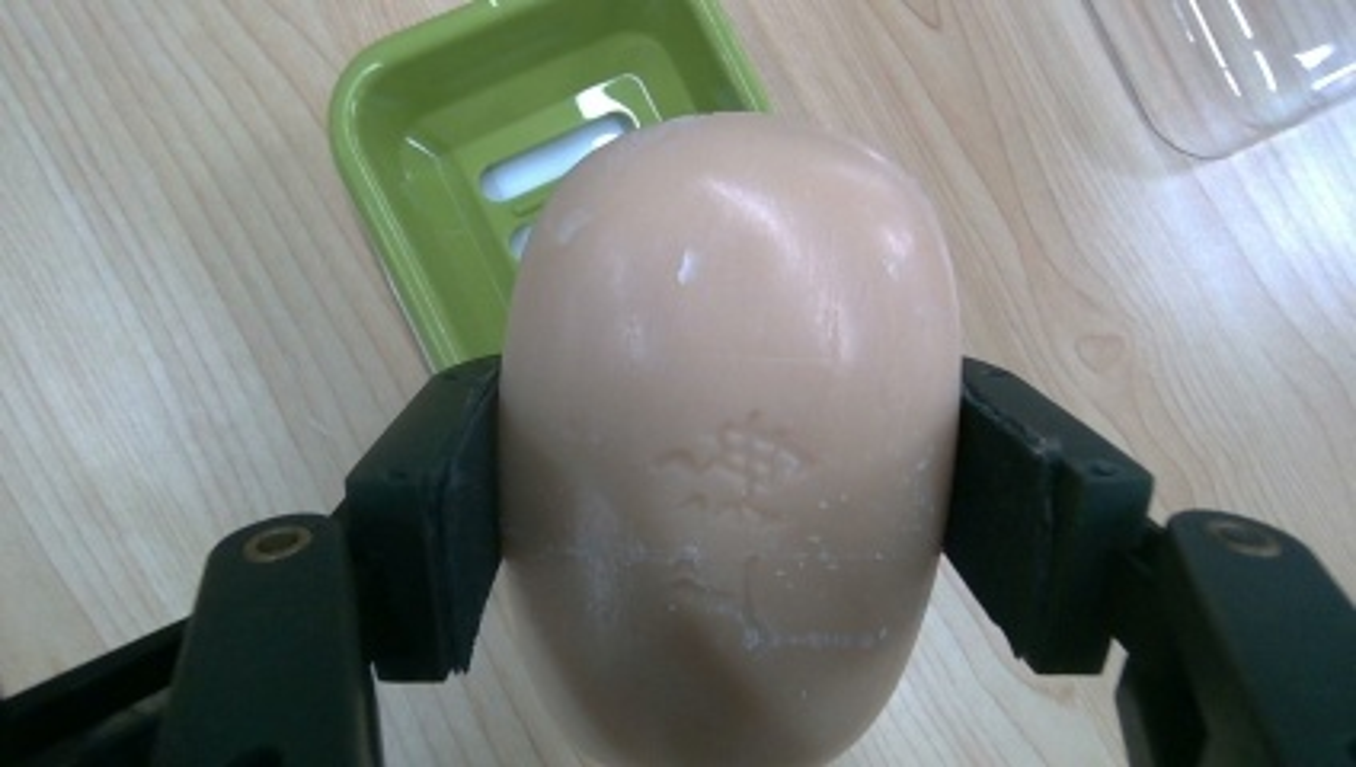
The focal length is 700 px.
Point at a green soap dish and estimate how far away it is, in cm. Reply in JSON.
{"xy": [506, 87], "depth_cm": 17.1}
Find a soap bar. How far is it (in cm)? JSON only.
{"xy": [730, 381], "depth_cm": 7.5}
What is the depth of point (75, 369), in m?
0.174
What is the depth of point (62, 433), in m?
0.173
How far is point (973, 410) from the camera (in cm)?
8.4
